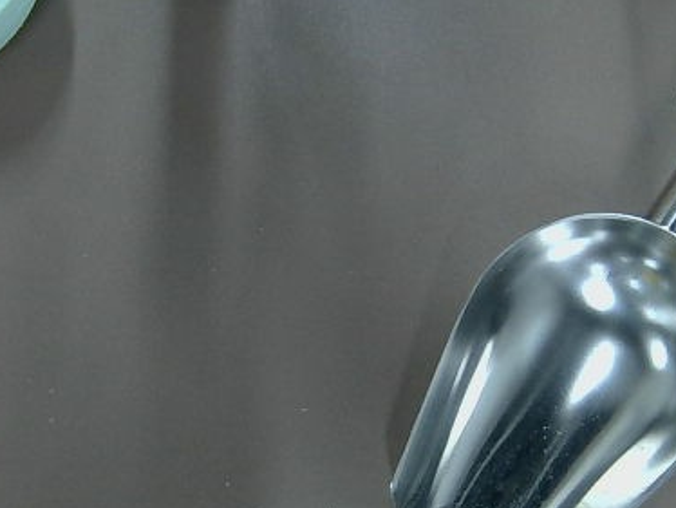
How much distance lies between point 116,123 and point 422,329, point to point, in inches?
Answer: Roughly 6.2 in in a straight line.
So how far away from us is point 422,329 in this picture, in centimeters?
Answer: Close to 34.6 cm.
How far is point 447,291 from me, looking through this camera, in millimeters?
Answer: The depth is 349 mm.
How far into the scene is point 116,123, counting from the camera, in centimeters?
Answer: Depth: 35.8 cm.
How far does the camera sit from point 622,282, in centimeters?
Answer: Its depth is about 31.9 cm.
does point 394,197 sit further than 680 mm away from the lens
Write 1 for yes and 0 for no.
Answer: 0
